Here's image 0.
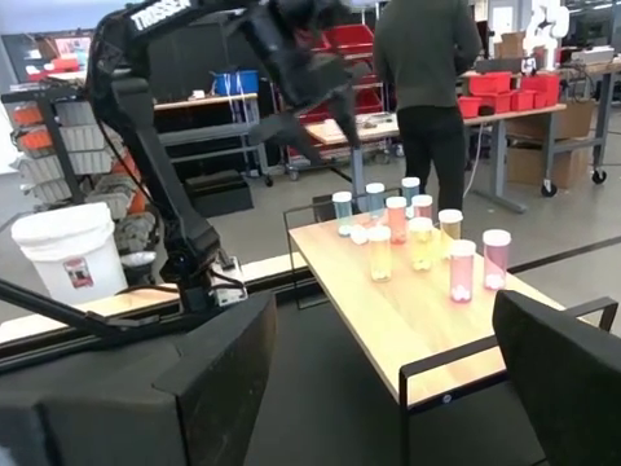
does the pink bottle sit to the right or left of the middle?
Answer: right
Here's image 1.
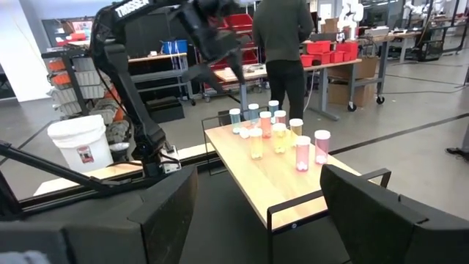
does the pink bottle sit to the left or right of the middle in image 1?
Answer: right
